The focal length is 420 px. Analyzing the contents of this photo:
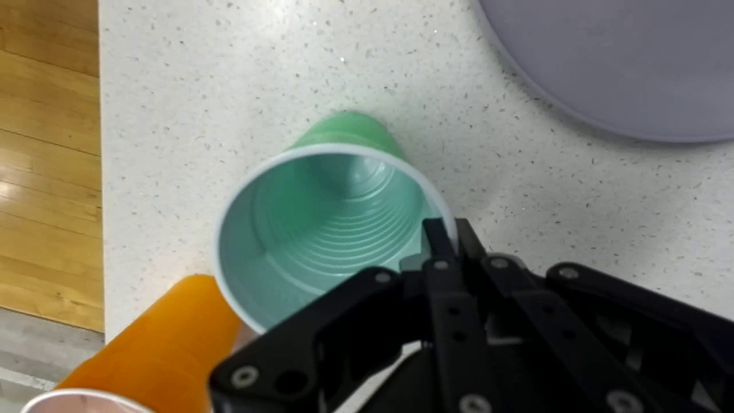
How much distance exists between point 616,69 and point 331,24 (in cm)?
15.7

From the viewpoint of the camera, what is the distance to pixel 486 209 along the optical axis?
0.27 meters

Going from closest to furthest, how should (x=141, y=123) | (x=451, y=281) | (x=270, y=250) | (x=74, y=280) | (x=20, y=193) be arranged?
(x=451, y=281) → (x=270, y=250) → (x=141, y=123) → (x=20, y=193) → (x=74, y=280)

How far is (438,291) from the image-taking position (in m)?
0.11

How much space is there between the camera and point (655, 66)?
0.22 meters

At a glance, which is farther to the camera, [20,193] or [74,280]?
[74,280]

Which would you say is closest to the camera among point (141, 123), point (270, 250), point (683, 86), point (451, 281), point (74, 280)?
point (451, 281)

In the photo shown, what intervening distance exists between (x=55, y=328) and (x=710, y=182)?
1916 millimetres

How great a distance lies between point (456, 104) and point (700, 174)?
153 millimetres

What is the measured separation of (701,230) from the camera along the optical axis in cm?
26.6

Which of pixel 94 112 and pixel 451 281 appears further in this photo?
pixel 94 112

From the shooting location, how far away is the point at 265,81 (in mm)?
248

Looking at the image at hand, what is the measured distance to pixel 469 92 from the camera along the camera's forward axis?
0.24m

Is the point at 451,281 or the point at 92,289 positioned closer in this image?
the point at 451,281

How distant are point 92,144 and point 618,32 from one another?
138.7 centimetres

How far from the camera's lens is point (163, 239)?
0.988ft

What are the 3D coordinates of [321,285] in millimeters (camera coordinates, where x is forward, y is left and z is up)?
(201, 24, -41)

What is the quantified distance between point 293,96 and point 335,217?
3.03 inches

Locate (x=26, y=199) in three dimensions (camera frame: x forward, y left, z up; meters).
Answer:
(1.328, 1.094, 0.007)

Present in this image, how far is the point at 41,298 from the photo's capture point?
4.912ft

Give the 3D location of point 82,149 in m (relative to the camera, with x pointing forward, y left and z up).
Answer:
(1.237, 0.851, 0.153)

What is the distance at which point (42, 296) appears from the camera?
58.75 inches

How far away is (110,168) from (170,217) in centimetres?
4.9
